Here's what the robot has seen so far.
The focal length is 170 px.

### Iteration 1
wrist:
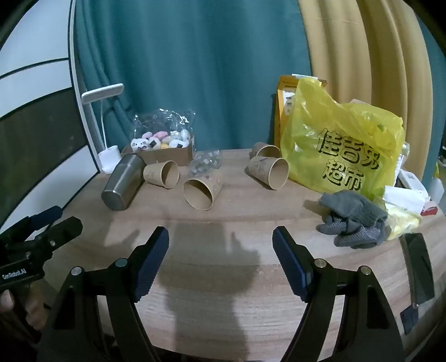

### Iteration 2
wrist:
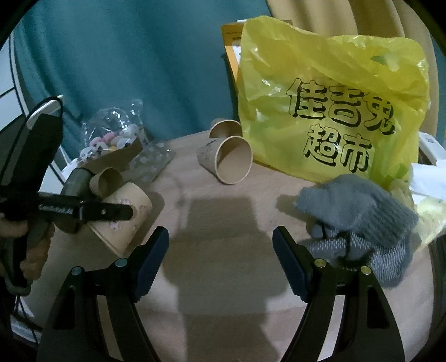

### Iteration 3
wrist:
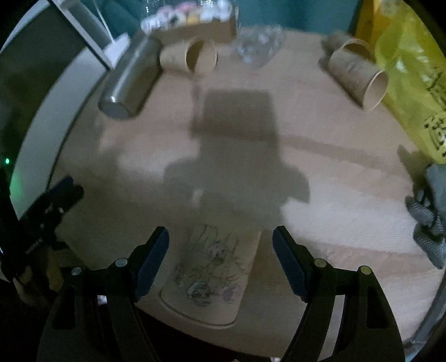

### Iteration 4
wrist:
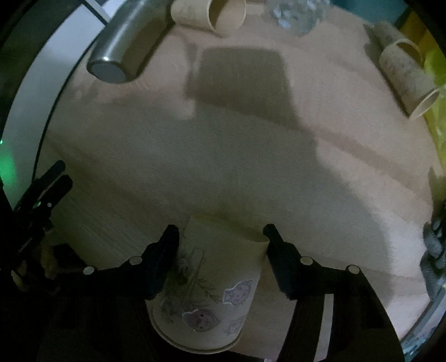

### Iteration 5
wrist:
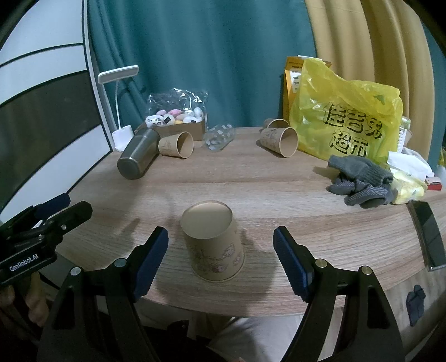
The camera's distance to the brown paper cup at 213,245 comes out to 14.9 cm.
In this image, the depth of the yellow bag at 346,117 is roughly 31.3 cm.
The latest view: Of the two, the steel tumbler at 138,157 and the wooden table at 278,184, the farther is the steel tumbler.
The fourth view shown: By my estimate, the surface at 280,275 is 8.0 cm from the camera.
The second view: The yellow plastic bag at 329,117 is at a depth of 18.8 cm.
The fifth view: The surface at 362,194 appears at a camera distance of 21.2 cm.
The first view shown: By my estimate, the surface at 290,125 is 37.5 cm from the camera.
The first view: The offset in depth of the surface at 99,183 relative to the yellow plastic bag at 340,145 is 18.0 cm.
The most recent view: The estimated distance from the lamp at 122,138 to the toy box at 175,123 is 24.9 cm.
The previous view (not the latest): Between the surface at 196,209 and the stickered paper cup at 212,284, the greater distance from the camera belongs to the surface at 196,209.
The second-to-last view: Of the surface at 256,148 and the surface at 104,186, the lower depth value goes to the surface at 256,148.
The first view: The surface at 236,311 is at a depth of 17.9 cm.
